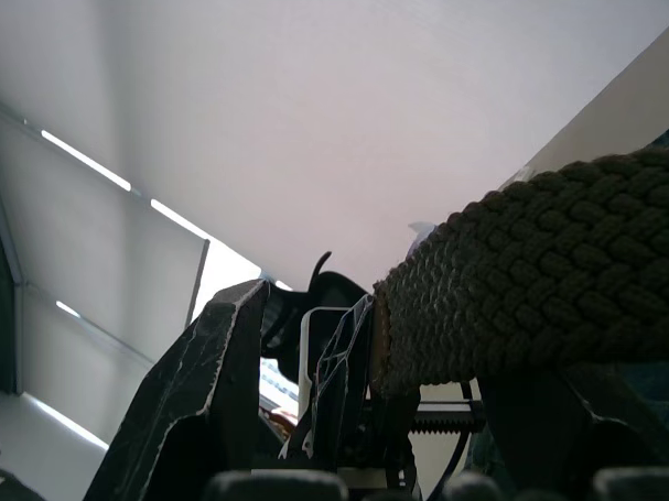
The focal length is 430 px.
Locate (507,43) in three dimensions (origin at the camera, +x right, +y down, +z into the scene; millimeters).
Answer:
(314, -375, 765)

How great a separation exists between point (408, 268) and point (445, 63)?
2.859 ft

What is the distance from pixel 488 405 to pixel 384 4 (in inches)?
36.09

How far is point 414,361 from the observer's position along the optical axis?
0.079m

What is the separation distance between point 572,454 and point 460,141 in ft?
3.084

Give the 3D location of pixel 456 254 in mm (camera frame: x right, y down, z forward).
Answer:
(20, 1, 71)

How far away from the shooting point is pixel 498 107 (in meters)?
0.846

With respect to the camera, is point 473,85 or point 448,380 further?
point 473,85

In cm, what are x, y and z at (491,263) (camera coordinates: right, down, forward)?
(2.4, 0.2, 6.6)

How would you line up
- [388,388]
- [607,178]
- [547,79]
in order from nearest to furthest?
[607,178]
[388,388]
[547,79]

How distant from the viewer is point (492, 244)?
66mm

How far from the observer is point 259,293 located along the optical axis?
93 mm

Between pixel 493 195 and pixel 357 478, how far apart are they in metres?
0.125

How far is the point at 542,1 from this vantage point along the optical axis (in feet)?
2.290

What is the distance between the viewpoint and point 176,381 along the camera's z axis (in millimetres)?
65

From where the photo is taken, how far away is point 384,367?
9.3 cm

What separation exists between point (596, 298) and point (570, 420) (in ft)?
0.071

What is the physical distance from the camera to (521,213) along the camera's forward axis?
0.065 m

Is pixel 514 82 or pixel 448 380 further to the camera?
pixel 514 82

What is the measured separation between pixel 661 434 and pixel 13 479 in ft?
3.007

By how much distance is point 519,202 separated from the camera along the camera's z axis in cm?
6.6

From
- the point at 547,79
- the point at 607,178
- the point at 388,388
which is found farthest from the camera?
the point at 547,79

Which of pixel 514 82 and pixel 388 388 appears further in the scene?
pixel 514 82
